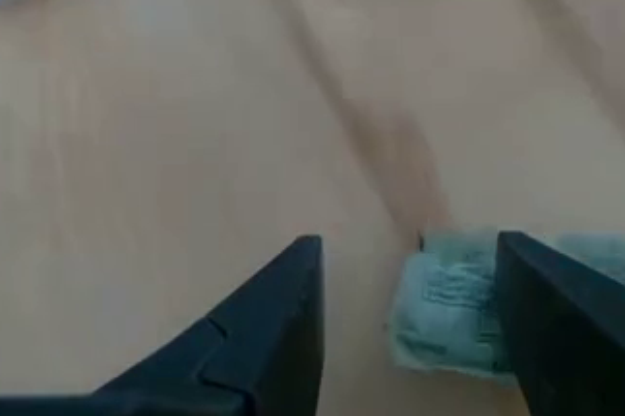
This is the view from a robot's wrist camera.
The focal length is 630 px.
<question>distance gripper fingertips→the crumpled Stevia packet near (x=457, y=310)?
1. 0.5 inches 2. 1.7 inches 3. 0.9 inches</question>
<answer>1</answer>
